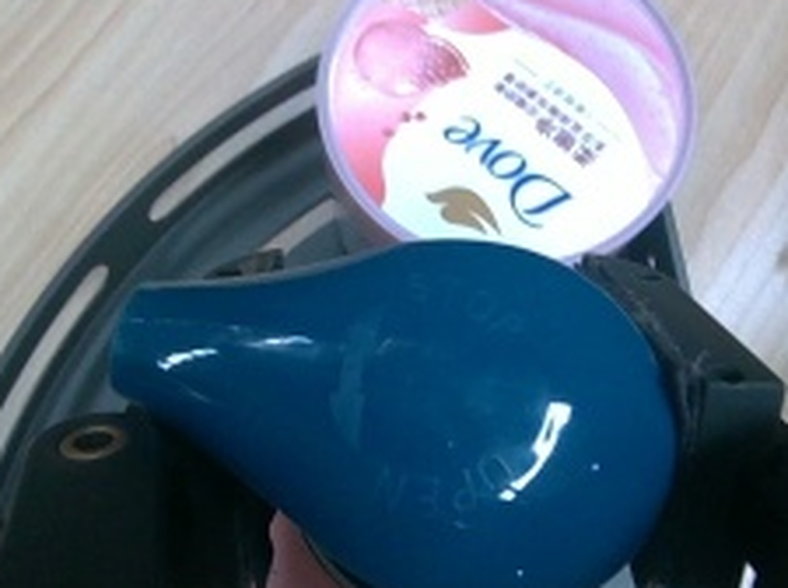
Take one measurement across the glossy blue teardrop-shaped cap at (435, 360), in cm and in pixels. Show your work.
Actual size: about 3.8 cm
Edges: (298, 528), (525, 252)
Apparent size = sqrt((525 - 298)^2 + (528 - 252)^2) = 357 px
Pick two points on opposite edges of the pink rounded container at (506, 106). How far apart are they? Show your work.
Actual size: about 9.4 cm
Edges: (319, 79), (689, 108)
Apparent size = sqrt((689 - 319)^2 + (108 - 79)^2) = 371 px
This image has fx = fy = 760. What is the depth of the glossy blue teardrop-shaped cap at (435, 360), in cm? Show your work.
Depth = focal length * actual size / apparent size = 760 * 3.8 / 357 = 8.1 cm
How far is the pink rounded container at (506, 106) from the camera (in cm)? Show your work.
Depth = focal length * actual size / apparent size = 760 * 9.4 / 371 = 19.3 cm
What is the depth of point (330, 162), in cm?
19.0
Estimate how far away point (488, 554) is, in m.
0.073
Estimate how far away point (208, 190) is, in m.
0.256
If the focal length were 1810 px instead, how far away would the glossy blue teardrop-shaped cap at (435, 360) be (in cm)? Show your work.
Depth = focal length * actual size / apparent size = 1810 * 3.8 / 357 = 19.3 cm
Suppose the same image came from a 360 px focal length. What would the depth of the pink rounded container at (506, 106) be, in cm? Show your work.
Depth = focal length * actual size / apparent size = 360 * 9.4 / 371 = 9.1 cm
